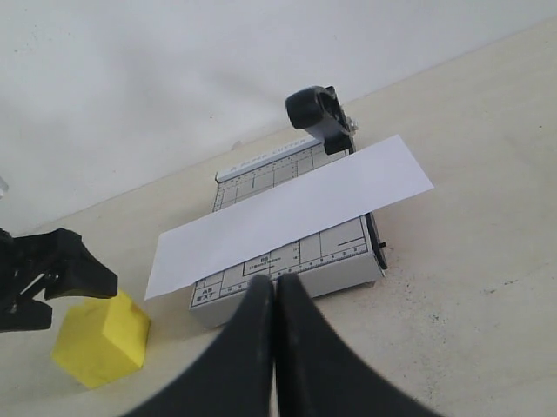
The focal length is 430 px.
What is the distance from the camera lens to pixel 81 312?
41.9cm

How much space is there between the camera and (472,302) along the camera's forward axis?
0.321 m

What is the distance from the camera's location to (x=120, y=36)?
62.5cm

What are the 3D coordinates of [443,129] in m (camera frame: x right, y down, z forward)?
(0.195, -0.070, 0.505)

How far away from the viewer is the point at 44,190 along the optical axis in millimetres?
801

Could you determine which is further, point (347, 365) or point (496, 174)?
point (496, 174)

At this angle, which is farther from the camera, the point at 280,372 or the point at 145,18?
the point at 145,18

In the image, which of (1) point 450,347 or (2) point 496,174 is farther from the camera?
(2) point 496,174

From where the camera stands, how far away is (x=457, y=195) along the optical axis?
0.413 meters

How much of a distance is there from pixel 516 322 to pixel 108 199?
71.1cm

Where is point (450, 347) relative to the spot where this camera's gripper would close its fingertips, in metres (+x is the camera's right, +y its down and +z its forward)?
(0.122, 0.079, 0.182)

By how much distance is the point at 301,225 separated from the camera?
0.416 m

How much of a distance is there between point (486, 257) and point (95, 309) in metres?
0.352

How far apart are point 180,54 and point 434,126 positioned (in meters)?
0.374

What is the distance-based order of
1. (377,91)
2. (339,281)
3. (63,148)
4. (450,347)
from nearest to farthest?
(450,347) < (339,281) < (377,91) < (63,148)

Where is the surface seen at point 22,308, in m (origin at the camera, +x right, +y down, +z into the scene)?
(-0.204, 0.096, 0.347)

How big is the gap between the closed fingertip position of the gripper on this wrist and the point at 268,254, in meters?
0.288

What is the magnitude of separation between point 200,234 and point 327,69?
1.069ft

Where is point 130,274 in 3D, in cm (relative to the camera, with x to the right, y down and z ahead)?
(-19.5, 11.3, 57.3)

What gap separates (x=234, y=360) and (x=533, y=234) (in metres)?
0.340

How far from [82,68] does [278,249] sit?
0.458 metres

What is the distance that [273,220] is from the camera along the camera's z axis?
0.443 meters

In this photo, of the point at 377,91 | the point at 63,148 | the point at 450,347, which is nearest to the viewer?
the point at 450,347

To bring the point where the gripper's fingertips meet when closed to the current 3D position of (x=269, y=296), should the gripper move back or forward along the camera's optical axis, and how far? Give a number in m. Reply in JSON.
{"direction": "back", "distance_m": 0.019}

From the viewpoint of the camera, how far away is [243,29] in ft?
2.012

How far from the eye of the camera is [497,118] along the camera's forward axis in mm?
475

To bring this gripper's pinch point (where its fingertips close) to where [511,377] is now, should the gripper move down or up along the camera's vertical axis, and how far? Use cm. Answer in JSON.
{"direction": "down", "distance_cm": 8.6}
